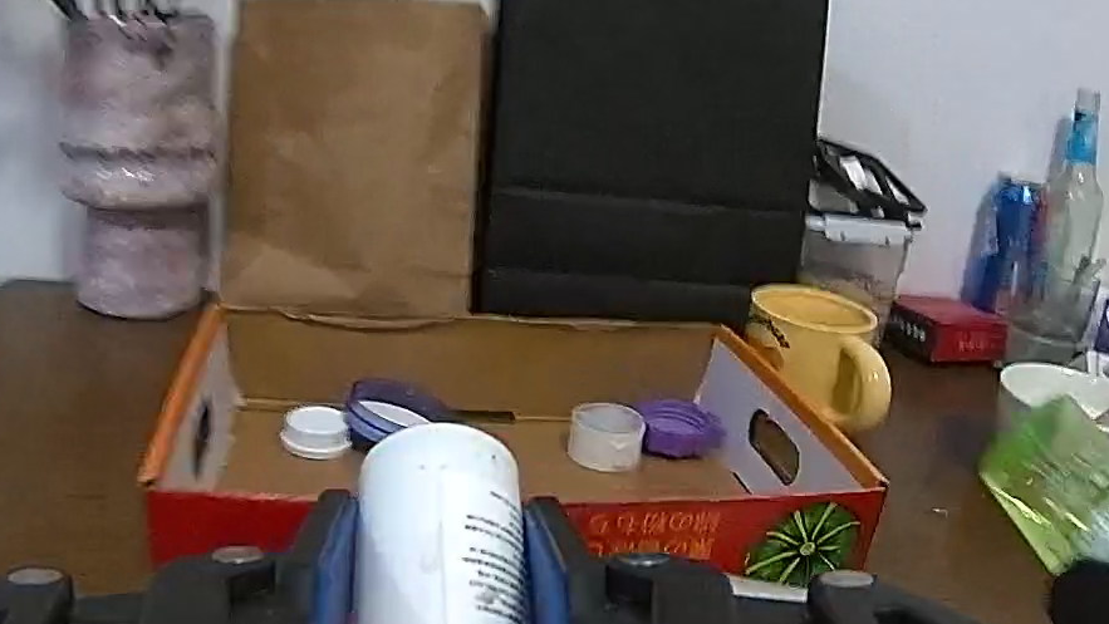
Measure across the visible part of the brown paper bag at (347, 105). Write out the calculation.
True size ≈ 20.7 cm
Edge pixels: (230, 97), (479, 114)
Size in pixels = √((479 - 230)² + (114 - 97)²) = 250 px
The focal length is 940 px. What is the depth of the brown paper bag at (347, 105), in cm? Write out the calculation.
Depth = focal length · true size / size in pixels = 940 · 20.7 / 250 = 77.8 cm
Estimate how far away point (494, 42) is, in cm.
72.9
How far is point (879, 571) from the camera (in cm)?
44.7
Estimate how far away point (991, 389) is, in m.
0.709
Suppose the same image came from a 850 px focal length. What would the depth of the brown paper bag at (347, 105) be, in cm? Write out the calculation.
Depth = focal length · true size / size in pixels = 850 · 20.7 / 250 = 70.4 cm
